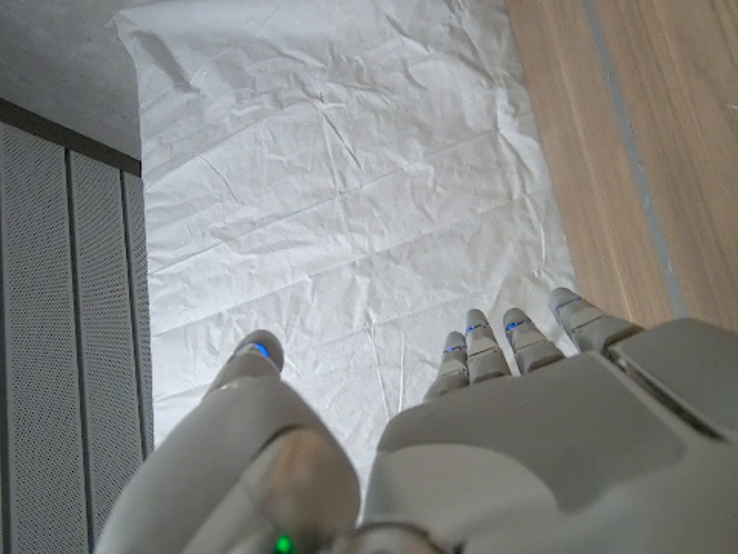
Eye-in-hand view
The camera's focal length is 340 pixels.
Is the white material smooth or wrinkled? Wrinkled, with visible creases.
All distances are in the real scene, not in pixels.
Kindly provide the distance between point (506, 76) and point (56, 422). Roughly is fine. 1569 mm
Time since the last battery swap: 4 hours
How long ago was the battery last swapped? 4 hours ago
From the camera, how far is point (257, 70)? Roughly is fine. 764 mm
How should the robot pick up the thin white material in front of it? Pinch an edge and lift gently.
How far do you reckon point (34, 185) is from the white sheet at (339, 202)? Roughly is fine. 1312 mm
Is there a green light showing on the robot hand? Yes, a small green light is glowing near the bottom of the view.
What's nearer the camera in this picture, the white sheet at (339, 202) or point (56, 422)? the white sheet at (339, 202)
